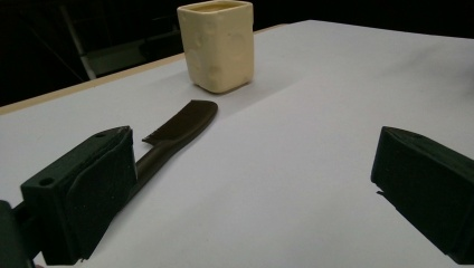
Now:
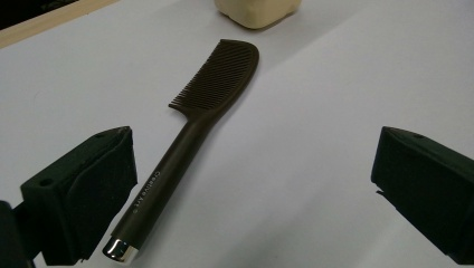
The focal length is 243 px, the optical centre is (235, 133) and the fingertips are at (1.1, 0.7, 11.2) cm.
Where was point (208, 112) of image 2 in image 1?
[170, 141]
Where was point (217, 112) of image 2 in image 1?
[178, 142]
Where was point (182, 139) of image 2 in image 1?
[145, 160]
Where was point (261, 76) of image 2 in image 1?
[218, 121]
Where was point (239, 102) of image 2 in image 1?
[199, 137]
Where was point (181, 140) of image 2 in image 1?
[143, 160]
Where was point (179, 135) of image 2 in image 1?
[143, 156]
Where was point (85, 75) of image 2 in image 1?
[81, 124]
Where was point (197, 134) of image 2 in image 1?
[157, 157]
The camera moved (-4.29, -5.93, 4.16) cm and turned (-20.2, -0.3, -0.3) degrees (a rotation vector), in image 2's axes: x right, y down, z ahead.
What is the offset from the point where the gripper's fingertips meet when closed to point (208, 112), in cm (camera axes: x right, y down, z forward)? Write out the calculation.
In image 1: (170, 141)
Lens distortion: small
With the camera's turn undone = (170, 141) rotated by (20.2, 0.3, 0.3) degrees = (168, 52)
Shift in y = 52 - 112 = -60 px
Pixels from centre = 52 - 133 = -81 px
Depth = (focal length × move down - pixels from centre × move ahead) / shift = (243 × (-5.93) - (-81) × 4.16) / (-60) = (-1440.99 - (-336.96)) / (-60) = -1104.03 / (-60) = 18.4 cm
Right of the camera = (x - centre x) × depth / focal length = (208 - 235) × 18.4 / 243 = -2.0 cm
Down from the camera = (y - centre y) × depth / focal length = (112 - 133) × 18.4 / 243 = -1.6 cm
Offset = (right, down, depth) - fingertips = (-2.0, -1.6, 18.4) - (1.1, 0.7, 11.2) = (-3.1, -2.3, 7.2) cm
Would closing now pinch that exact spot? no
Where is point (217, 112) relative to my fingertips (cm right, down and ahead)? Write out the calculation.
In image 1: (178, 142)
Lens distortion: small
With the camera's turn undone = (178, 142) rotated by (20.2, 0.3, 0.3) degrees = (177, 53)
Shift in y = 53 - 112 = -59 px
Pixels from centre = 53 - 133 = -80 px
Depth = (focal length × move down - pixels from centre × move ahead) / shift = (243 × (-5.93) - (-80) × 4.16) / (-59) = (-1440.99 - (-332.8)) / (-59) = -1108.19 / (-59) = 18.8 cm
Right of the camera = (x - centre x) × depth / focal length = (217 - 235) × 18.8 / 243 = -1.4 cm
Down from the camera = (y - centre y) × depth / focal length = (112 - 133) × 18.8 / 243 = -1.6 cm
Offset = (right, down, depth) - fingertips = (-1.4, -1.6, 18.8) - (1.1, 0.7, 11.2) = (-2.5, -2.3, 7.6) cm
Would closing now pinch that exact spot? no
